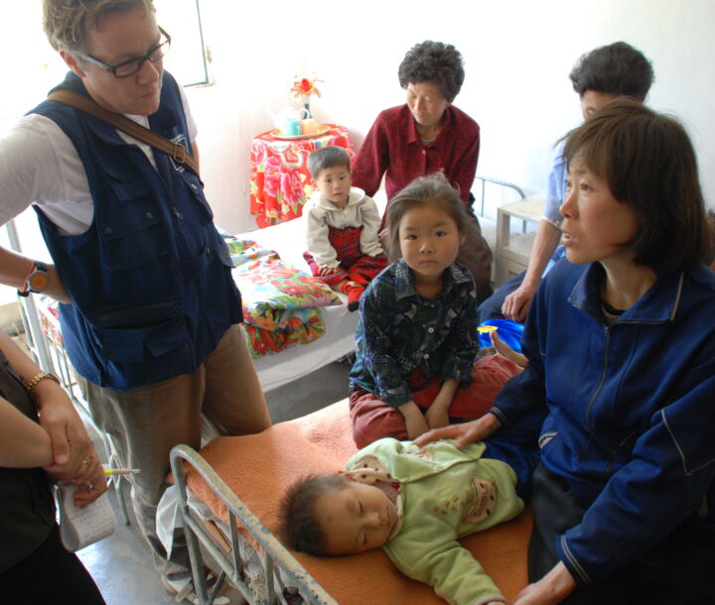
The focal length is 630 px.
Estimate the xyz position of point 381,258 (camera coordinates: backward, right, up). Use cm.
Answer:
(-312, 12, 22)

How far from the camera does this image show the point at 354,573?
4.47ft

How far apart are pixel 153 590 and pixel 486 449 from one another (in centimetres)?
135

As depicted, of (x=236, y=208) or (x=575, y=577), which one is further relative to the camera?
(x=236, y=208)

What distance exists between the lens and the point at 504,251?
10.8 feet

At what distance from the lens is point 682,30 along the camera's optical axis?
2.85 m

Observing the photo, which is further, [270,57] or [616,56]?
[270,57]

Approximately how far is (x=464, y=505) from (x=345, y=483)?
0.29m

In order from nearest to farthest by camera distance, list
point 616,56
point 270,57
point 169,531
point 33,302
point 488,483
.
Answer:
point 488,483 → point 169,531 → point 616,56 → point 33,302 → point 270,57

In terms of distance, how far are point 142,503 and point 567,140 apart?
1.55m

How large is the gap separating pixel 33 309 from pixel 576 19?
2933 millimetres

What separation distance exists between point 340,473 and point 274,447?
0.33 metres

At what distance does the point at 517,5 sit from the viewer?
3447mm

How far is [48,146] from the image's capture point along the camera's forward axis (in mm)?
1370

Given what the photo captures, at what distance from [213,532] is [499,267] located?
220 centimetres

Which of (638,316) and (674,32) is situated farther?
(674,32)

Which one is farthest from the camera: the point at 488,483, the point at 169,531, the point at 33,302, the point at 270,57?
the point at 270,57

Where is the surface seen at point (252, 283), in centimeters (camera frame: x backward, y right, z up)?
(-286, -47, 9)

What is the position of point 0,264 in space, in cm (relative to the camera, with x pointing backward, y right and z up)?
(-151, -85, 9)

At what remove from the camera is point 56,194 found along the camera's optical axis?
1.40 metres

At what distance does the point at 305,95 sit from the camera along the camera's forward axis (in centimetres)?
507

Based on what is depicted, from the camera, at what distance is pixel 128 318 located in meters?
1.53

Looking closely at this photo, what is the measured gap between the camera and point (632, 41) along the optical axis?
303cm
